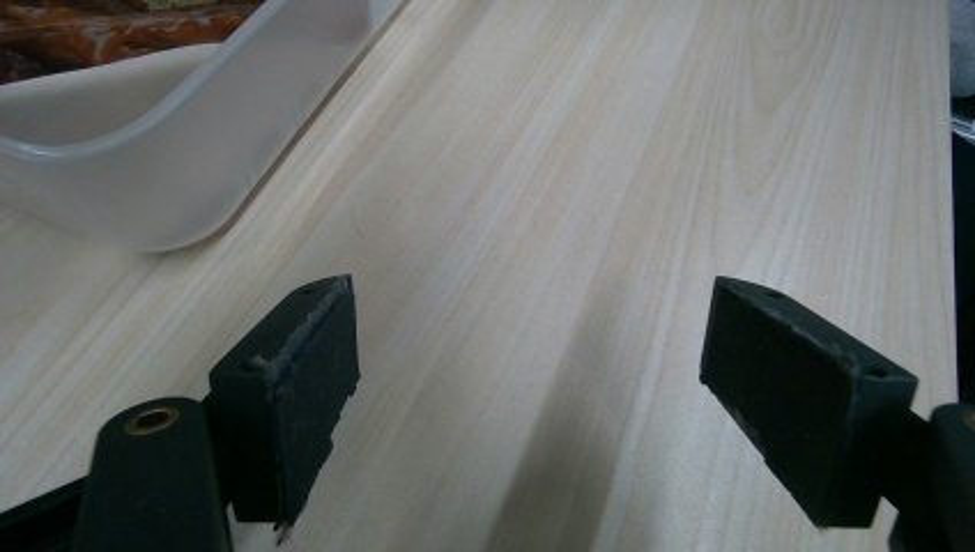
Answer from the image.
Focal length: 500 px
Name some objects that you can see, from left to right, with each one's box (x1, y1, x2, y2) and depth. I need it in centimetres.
- white plastic container: [0, 0, 398, 251], 10.5 cm
- brown snack package: [0, 5, 255, 71], 15.1 cm

